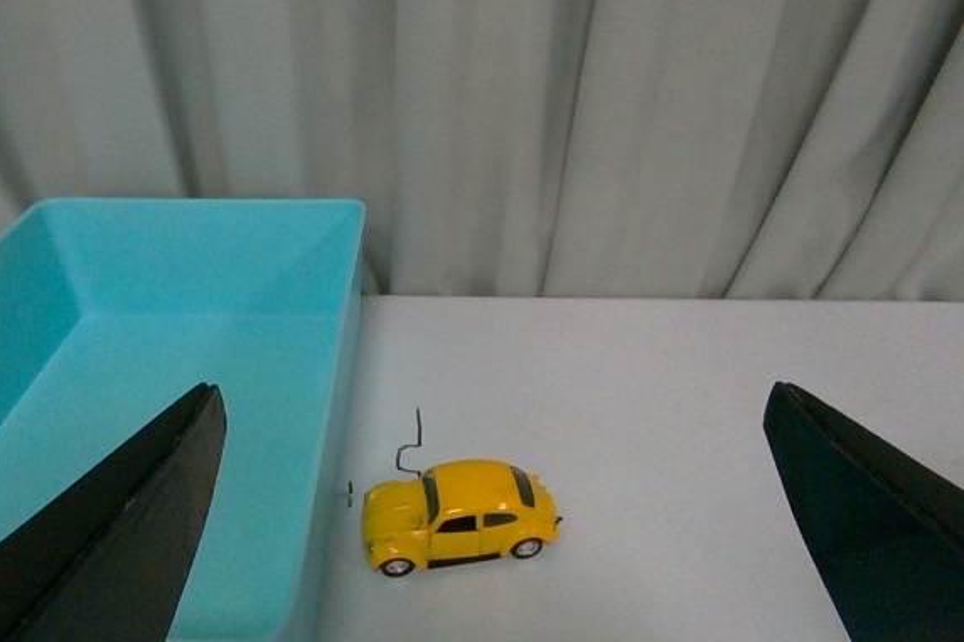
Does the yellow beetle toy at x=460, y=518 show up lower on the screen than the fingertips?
yes

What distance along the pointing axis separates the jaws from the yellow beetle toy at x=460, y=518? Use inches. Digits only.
5.8

